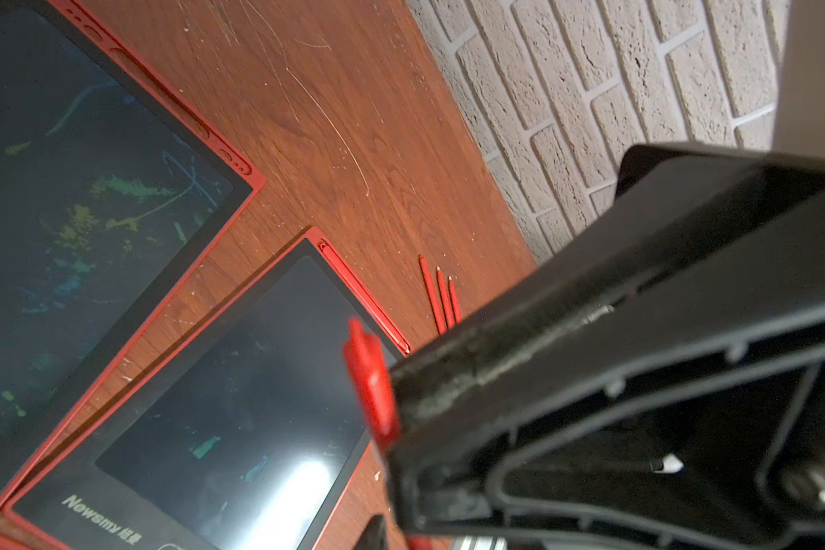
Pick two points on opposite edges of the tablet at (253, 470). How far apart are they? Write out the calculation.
Actual size ≈ 14.1 cm
Endpoints: (156, 366), (316, 538)
Apparent size = √((316 − 156)² + (538 − 366)²) = 235 px
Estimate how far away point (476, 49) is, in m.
0.509
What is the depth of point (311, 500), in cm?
25.5
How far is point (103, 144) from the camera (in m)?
0.211
